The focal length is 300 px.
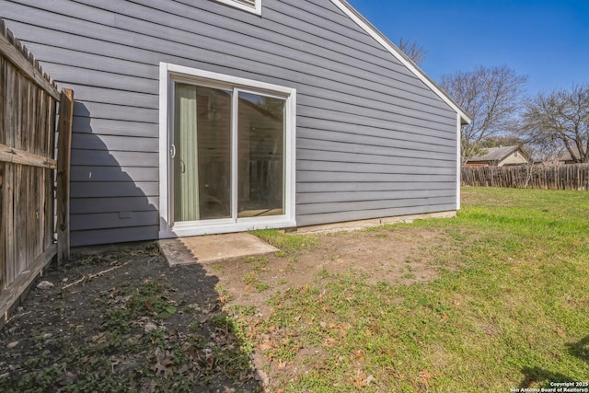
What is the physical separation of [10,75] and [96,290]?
4.96ft

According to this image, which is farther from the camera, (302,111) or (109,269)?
(302,111)

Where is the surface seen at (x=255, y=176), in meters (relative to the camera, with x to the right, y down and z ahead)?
(-0.54, -0.28, 4.13)

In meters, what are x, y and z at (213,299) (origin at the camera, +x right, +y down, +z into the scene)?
(-0.60, 0.76, 2.19)

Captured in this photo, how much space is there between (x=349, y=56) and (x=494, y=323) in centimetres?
437

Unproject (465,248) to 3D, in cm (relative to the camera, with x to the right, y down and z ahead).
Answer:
(223, 67, 388)

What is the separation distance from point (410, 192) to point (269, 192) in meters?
3.30

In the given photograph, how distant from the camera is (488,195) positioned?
1170 cm

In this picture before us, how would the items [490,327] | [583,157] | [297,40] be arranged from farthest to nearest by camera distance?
1. [583,157]
2. [297,40]
3. [490,327]

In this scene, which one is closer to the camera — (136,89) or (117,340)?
(117,340)

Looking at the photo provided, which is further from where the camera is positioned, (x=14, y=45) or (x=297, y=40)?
(x=297, y=40)

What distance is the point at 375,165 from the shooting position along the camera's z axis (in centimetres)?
546

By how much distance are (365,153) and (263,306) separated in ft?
12.6

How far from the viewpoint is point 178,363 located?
1.51 m

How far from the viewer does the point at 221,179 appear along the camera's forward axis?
3812mm

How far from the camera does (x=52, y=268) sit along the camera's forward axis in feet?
8.67

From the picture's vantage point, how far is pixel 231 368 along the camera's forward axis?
1517 mm

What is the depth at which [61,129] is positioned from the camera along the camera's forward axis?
105 inches

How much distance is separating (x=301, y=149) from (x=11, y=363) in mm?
3709

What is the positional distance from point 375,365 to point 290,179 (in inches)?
120

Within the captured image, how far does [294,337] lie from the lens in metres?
1.81

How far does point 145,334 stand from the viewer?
5.64 feet

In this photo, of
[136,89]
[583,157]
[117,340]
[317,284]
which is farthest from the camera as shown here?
[583,157]
